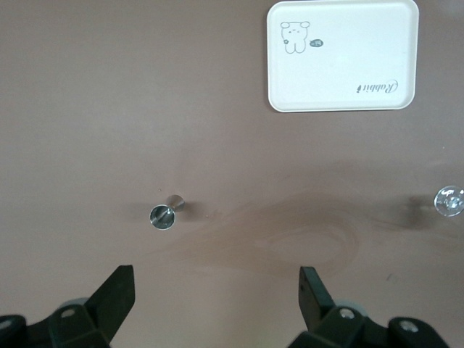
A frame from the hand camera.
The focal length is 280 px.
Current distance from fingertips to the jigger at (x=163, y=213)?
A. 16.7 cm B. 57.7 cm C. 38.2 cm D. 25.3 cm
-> C.
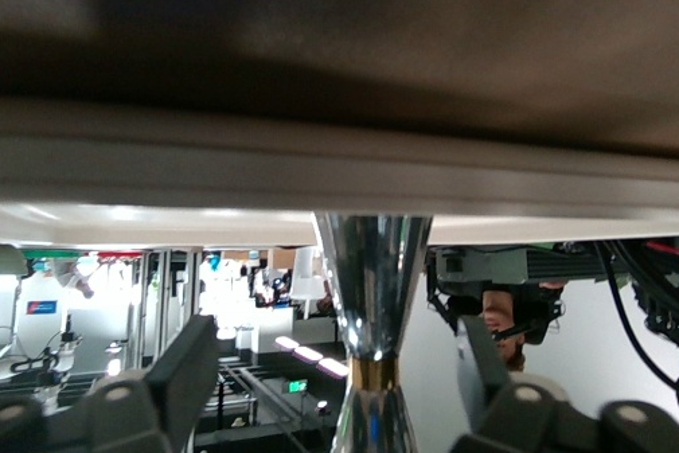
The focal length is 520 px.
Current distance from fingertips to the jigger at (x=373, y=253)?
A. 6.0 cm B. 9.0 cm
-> A.
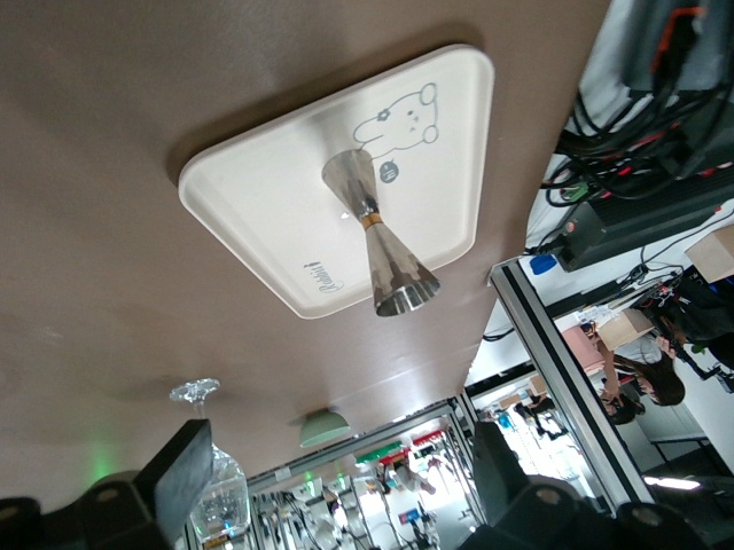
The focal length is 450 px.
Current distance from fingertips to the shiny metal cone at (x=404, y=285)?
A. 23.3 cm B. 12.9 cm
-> B.
